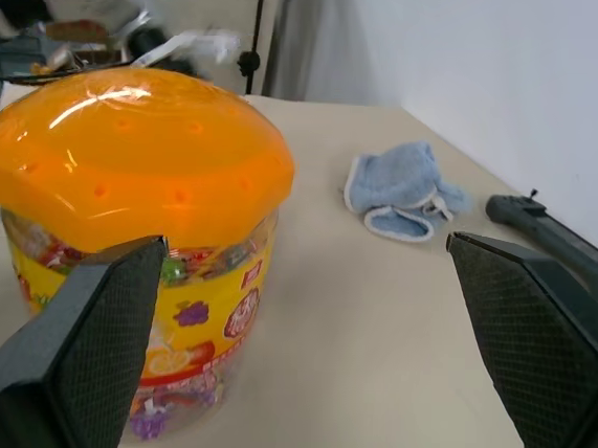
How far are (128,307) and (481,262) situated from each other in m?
0.074

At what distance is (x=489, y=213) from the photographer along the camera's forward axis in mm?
618

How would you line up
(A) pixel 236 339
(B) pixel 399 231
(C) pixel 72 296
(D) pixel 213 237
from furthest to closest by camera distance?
(B) pixel 399 231 → (A) pixel 236 339 → (D) pixel 213 237 → (C) pixel 72 296

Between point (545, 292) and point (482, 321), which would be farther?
point (482, 321)

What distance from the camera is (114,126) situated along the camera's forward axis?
171 millimetres

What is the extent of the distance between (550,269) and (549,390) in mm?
21

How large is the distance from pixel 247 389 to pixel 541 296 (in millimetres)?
283

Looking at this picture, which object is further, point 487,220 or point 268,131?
point 487,220

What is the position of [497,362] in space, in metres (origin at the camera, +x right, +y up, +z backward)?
(0.040, -0.028, -0.082)

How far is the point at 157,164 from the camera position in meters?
0.165

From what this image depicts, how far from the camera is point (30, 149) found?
0.533ft

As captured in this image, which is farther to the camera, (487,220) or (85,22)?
(487,220)

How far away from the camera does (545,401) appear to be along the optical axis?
0.225 feet

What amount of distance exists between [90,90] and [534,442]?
204 millimetres

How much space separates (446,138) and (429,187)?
380 millimetres

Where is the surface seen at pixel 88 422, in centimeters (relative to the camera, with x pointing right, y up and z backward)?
(-3.2, -3.0, -6.1)

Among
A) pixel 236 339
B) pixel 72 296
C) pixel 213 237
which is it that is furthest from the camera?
pixel 236 339

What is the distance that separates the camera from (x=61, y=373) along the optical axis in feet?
0.179

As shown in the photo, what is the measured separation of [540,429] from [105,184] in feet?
0.504

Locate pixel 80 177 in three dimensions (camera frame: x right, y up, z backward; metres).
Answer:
(-0.086, 0.018, -0.157)

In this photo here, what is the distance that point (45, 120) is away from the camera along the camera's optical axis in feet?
0.562

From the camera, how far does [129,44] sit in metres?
0.344

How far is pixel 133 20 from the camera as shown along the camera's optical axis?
339 mm
